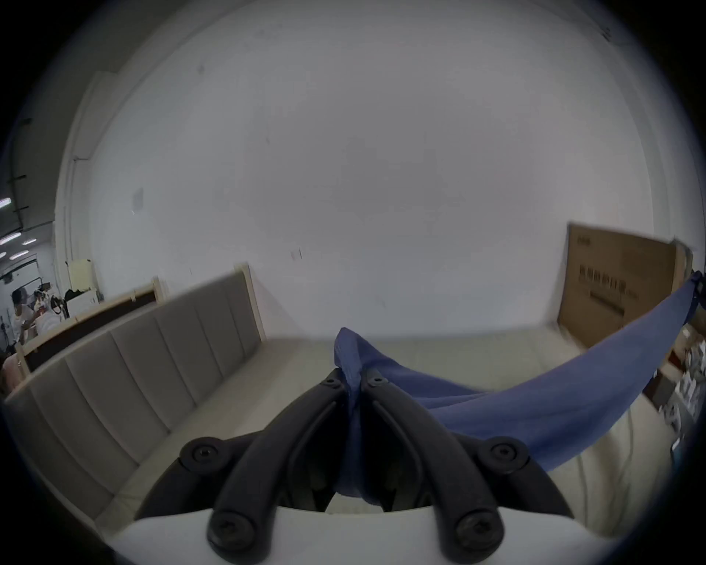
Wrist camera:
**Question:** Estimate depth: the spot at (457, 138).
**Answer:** About 627 mm from the camera.

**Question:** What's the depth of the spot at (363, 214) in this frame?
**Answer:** I'd estimate 779 mm.

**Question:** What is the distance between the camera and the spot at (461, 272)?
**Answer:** Looks like 773 mm.

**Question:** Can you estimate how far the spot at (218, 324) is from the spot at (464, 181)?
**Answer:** That's roughly 1091 mm.

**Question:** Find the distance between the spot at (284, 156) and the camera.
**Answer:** Its depth is about 757 mm.

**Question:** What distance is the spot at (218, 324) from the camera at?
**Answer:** Maybe 683 mm.

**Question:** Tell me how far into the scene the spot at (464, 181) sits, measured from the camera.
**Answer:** Around 674 mm.

